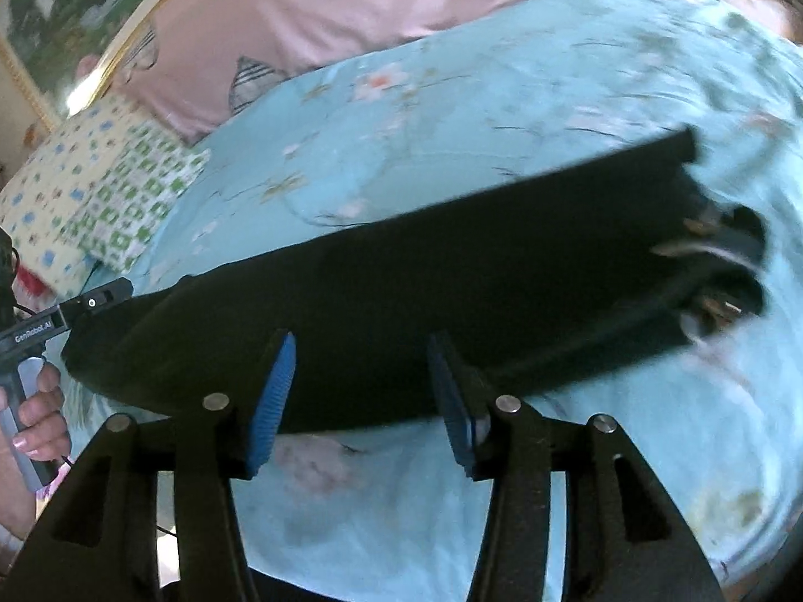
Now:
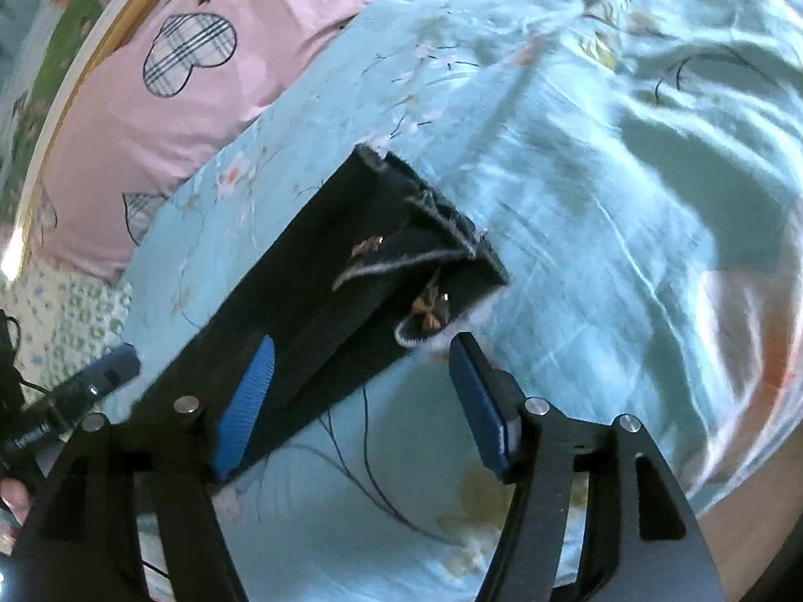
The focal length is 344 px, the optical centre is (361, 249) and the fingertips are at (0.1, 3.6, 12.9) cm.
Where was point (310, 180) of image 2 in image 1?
[516, 121]
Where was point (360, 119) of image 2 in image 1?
[580, 88]
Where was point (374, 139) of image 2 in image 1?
[605, 116]
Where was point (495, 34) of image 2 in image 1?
[725, 86]
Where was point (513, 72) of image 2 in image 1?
[759, 136]
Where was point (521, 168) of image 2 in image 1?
[768, 225]
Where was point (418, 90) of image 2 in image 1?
[650, 94]
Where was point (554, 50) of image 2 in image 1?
[793, 139]
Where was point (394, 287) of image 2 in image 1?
[706, 279]
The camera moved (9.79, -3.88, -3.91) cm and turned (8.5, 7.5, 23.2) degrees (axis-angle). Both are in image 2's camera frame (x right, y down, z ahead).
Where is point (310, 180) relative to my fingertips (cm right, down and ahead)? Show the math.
Match in image 1: (516, 121)
Lens distortion: too large to triangulate
Estimated depth ≈ 32.1 cm
Right of the camera ≈ -4.8 cm
Down from the camera ≈ -6.6 cm
Offset = (right, down, depth) - fingertips = (-4.8, -6.6, 32.1) - (0.1, 3.6, 12.9) = (-4.9, -10.2, 19.2) cm
Would closing now pinch that exact spot? no
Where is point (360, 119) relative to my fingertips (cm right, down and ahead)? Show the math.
Match in image 1: (580, 88)
Lens distortion: too large to triangulate
Estimated depth ≈ 31.4 cm
Right of the camera ≈ 0.0 cm
Down from the camera ≈ -12.5 cm
Offset = (right, down, depth) - fingertips = (0.0, -12.5, 31.4) - (0.1, 3.6, 12.9) = (-0.1, -16.1, 18.5) cm
Would closing now pinch that exact spot? no
